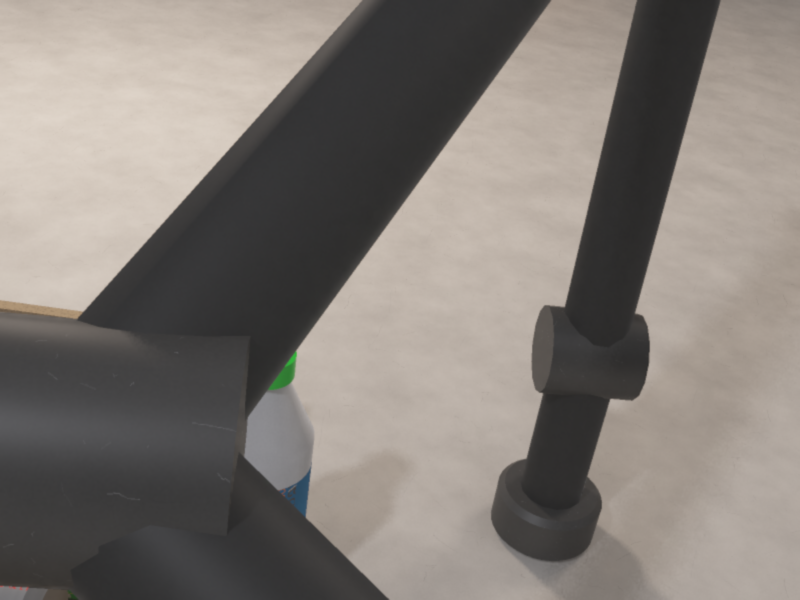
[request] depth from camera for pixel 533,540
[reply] 25.8 inches.
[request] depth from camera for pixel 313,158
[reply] 8.9 inches.
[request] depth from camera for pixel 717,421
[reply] 32.5 inches.
